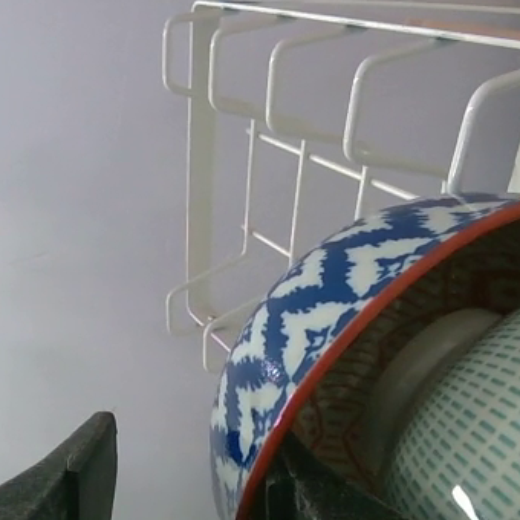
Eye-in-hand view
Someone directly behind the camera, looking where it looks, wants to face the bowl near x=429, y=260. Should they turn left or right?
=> right
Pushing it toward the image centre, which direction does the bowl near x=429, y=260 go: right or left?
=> left
